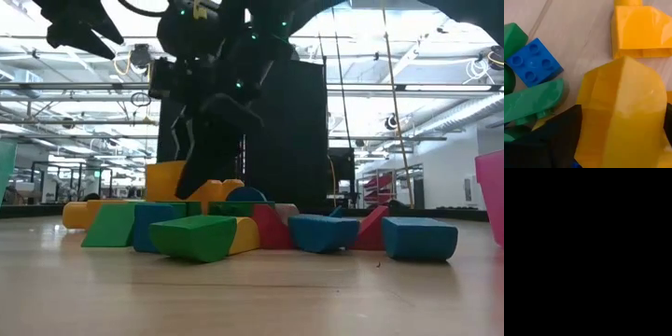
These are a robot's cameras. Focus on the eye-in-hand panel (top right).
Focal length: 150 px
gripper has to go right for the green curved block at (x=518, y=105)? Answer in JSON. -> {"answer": false}
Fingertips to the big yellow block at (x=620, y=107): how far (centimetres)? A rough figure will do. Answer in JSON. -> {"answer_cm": 3}
